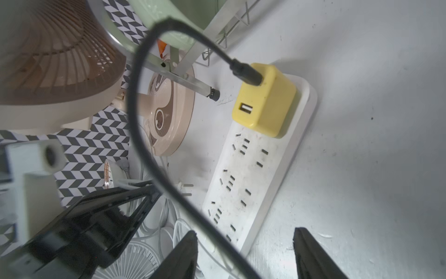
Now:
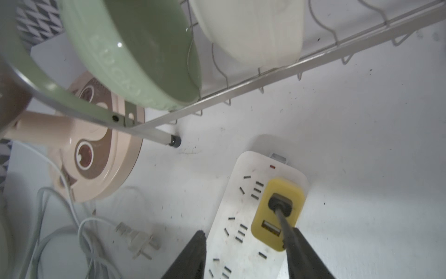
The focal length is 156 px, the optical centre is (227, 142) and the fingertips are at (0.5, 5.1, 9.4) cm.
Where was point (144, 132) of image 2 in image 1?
[188, 81]
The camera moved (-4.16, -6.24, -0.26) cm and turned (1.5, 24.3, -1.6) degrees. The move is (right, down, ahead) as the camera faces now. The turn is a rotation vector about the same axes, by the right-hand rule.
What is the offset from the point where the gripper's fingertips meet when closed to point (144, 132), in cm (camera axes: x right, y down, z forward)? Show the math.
Same point in image 1: (188, 81)
Lens distortion: small
Corrected for the turn = (188, 81) rotated by (-1.5, -24.3, 1.6) degrees = (107, 70)
Shift in y = 70 − 132 = -62 px
Pixels from centre = 70 − 142 = -72 px
Depth = (focal length × move down − pixels from centre × move ahead) / shift = (156 × (-6.24) − (-72) × (-0.26)) / (-62) = (-973.44 − 18.72) / (-62) = -992.16 / (-62) = 16.0 cm
Right of the camera = (x − centre x) × depth / focal length = (144 − 227) × 16.0 / 156 = -8.5 cm
Down from the camera = (y − centre y) × depth / focal length = (132 − 142) × 16.0 / 156 = -1.0 cm
Offset = (right, down, depth) − fingertips = (-8.5, -1.0, 16.0) − (0.5, 5.1, 9.4) = (-9.0, -6.1, 6.6) cm
Is that point where the fingertips would close? no
